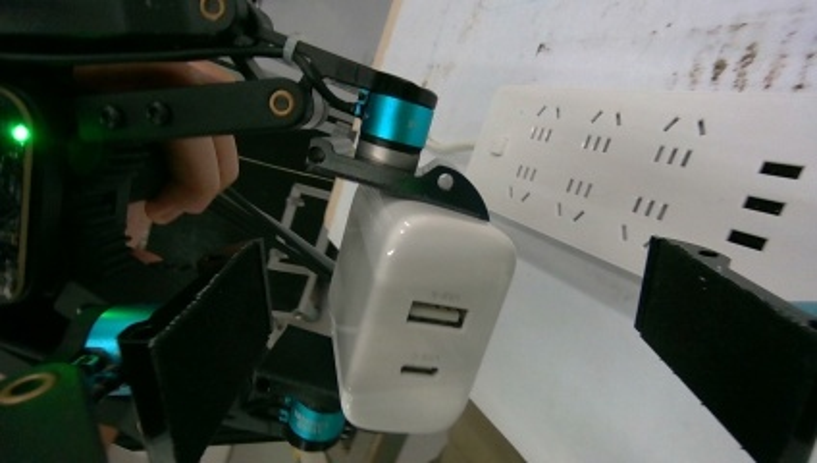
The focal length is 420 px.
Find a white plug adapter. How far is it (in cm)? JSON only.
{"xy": [426, 259], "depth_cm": 6.7}
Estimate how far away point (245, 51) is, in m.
0.076
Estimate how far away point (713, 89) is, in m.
0.206
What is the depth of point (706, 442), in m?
0.179
